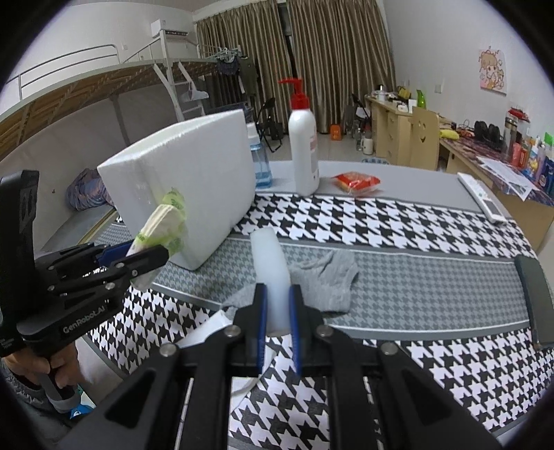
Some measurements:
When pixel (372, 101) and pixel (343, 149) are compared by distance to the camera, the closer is pixel (372, 101).
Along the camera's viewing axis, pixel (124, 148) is 1.95 m out.
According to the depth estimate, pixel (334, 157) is 2.44 m from the camera.
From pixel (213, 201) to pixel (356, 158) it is 2.51 m.
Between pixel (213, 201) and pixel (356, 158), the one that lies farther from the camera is pixel (356, 158).
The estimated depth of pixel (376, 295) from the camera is 0.20 m.
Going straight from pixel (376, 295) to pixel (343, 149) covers 2.84 m.
